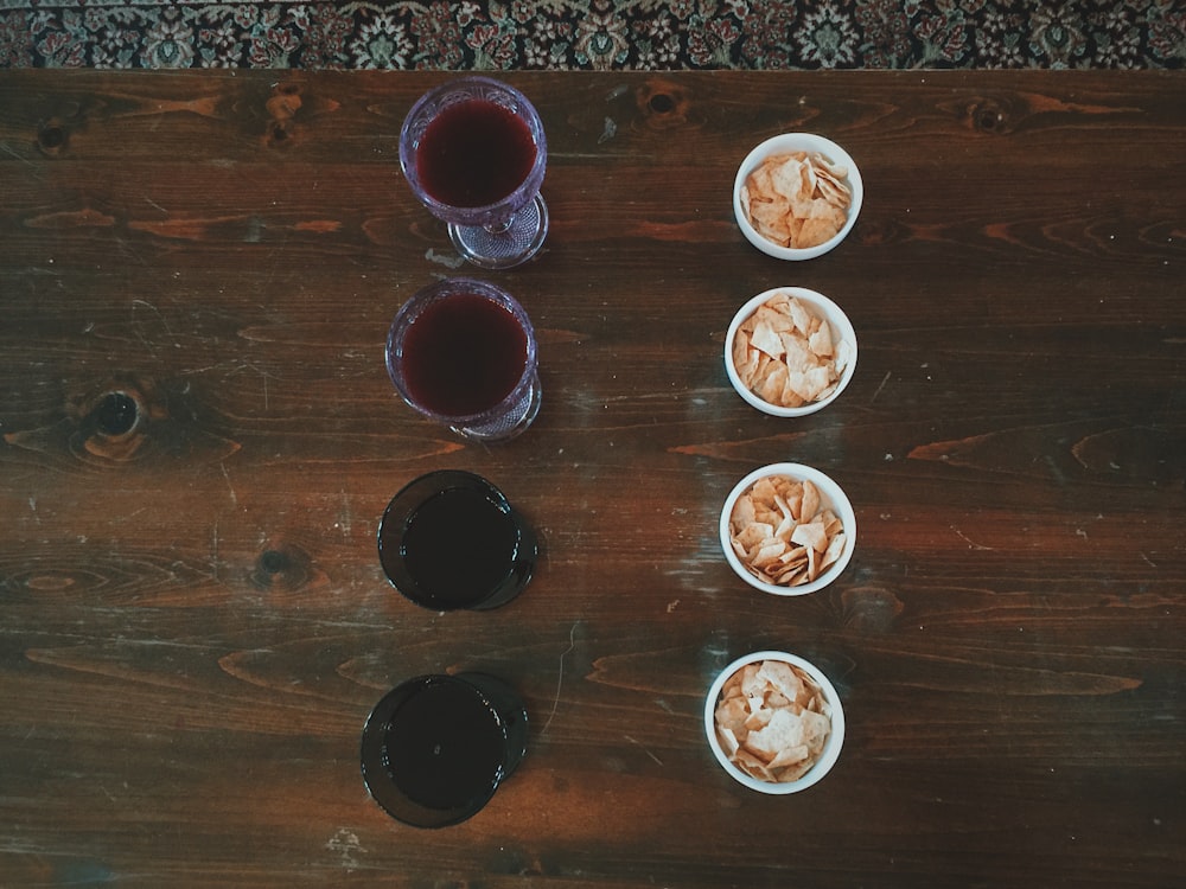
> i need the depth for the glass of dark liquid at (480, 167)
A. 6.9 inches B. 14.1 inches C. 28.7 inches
C.
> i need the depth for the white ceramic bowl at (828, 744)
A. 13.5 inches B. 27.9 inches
B.
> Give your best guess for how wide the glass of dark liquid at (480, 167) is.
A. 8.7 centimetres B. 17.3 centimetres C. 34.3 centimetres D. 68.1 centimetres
A.
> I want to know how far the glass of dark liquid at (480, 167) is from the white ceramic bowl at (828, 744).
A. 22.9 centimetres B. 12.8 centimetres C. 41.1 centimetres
C.
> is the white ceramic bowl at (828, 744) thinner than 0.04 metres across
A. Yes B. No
B.
